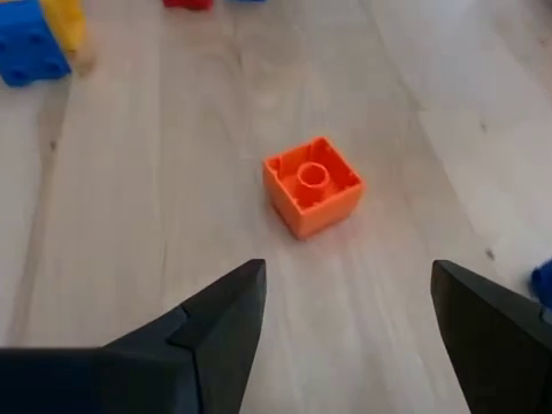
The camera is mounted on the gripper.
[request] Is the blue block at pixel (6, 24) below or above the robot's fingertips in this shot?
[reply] Above.
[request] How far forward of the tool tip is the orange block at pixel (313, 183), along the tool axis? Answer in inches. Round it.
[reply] 2in.
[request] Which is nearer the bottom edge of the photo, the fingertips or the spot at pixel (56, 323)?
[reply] The spot at pixel (56, 323).
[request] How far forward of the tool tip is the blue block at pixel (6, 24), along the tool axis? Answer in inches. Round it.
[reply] 4in.
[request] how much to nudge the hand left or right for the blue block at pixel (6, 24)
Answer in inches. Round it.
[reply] Left 6in.
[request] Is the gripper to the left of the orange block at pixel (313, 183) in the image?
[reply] No.
